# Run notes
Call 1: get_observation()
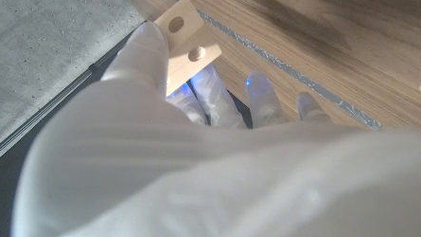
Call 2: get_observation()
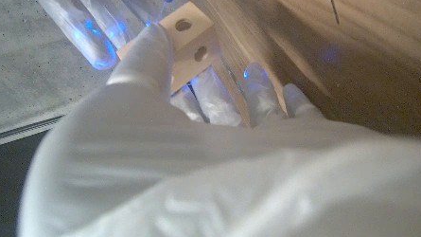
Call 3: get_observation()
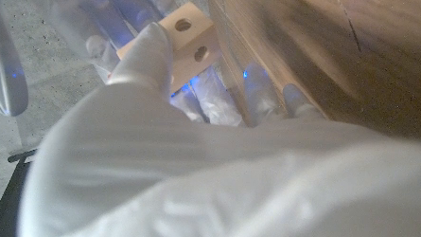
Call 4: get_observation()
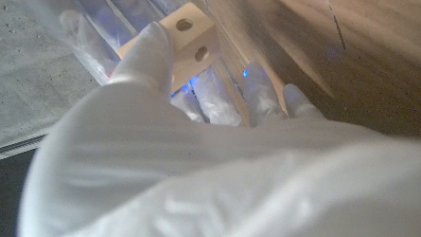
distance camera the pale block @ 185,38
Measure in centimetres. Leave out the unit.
13.0
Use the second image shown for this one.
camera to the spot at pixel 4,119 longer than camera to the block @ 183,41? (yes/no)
yes
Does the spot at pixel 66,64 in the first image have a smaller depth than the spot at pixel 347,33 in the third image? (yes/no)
no
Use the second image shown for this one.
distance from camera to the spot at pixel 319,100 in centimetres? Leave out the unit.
16.6
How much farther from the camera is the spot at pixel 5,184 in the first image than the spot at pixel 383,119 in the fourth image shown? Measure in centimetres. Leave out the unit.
64.2
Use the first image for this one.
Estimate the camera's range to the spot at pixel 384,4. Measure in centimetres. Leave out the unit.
12.8
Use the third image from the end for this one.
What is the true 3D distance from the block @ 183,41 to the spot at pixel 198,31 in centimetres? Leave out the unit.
1.1
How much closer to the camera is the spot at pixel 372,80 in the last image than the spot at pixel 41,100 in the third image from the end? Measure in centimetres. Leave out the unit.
65.4
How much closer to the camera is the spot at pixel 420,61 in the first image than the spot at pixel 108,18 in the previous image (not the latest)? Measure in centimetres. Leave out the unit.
4.7
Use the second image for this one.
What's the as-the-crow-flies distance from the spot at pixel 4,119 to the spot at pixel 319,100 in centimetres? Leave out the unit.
98.5
